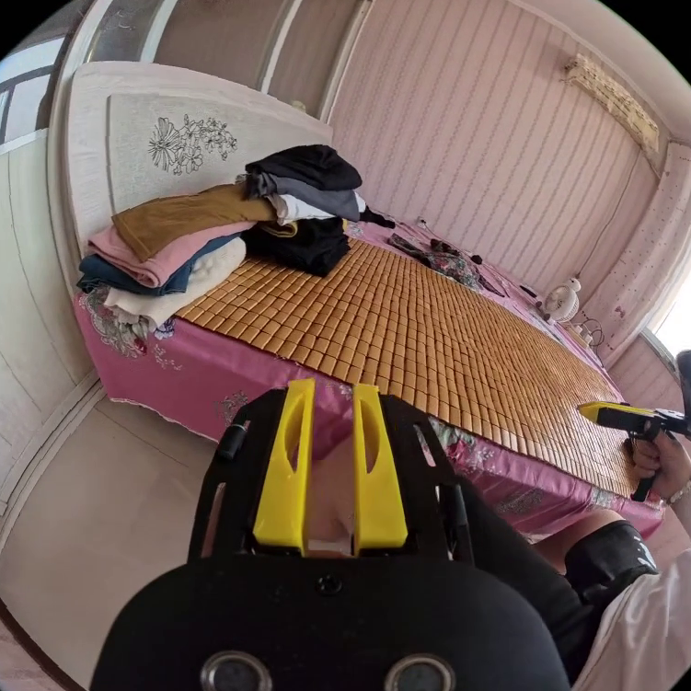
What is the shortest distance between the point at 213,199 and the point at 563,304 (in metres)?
1.680

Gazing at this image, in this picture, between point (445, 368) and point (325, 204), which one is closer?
point (445, 368)

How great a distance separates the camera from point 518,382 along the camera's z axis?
1.925 ft

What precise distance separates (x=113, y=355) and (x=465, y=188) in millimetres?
2269

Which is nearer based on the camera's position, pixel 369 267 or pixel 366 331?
pixel 366 331

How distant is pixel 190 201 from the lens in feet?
1.538

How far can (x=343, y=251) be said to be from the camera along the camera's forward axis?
799 mm

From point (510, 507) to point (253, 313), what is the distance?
65.4 cm

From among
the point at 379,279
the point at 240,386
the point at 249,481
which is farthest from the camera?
the point at 379,279

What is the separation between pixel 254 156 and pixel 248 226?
0.792 m

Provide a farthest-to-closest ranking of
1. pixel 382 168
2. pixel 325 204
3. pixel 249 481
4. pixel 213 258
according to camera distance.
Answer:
1. pixel 382 168
2. pixel 325 204
3. pixel 213 258
4. pixel 249 481

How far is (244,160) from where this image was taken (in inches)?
37.32

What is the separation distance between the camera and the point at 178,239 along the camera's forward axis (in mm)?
390

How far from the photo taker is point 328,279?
2.136ft

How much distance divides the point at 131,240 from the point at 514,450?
2.590 ft

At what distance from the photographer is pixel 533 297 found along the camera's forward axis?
157.4cm

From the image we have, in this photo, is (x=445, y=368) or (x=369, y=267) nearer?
(x=445, y=368)

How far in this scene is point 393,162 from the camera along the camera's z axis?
1690mm

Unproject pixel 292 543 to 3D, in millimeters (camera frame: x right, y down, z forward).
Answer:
(-14, 50, 52)

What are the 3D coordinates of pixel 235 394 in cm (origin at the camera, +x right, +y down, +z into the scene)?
(-18.6, 7.8, 40.5)

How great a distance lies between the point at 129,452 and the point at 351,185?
101.1 cm

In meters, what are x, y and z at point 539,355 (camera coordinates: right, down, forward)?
(0.710, 0.015, 0.794)

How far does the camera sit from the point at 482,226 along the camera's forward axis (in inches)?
72.01
